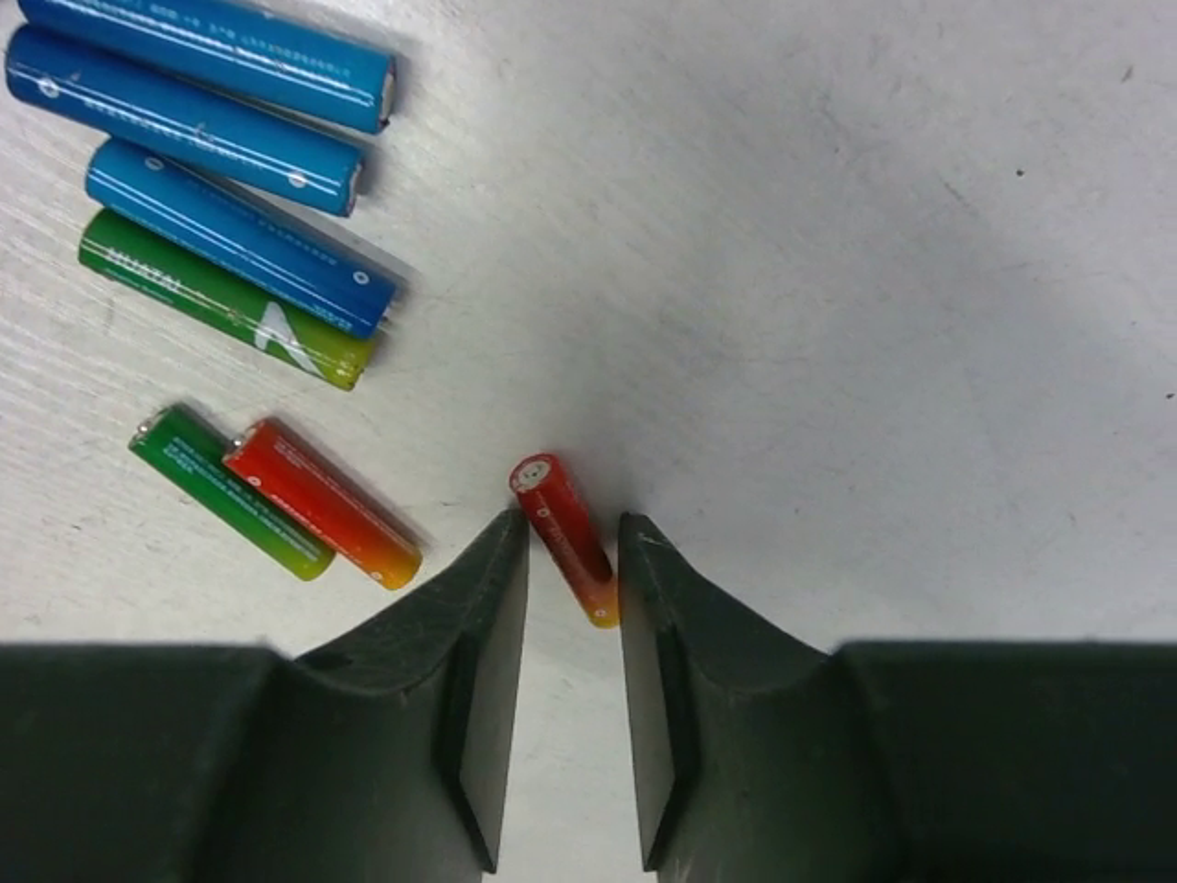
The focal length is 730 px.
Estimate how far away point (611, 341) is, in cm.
12.2
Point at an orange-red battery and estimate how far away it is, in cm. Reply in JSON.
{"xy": [271, 458], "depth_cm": 13.0}
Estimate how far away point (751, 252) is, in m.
0.112
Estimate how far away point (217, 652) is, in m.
0.034
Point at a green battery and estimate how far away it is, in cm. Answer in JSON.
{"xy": [181, 449], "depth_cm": 12.9}
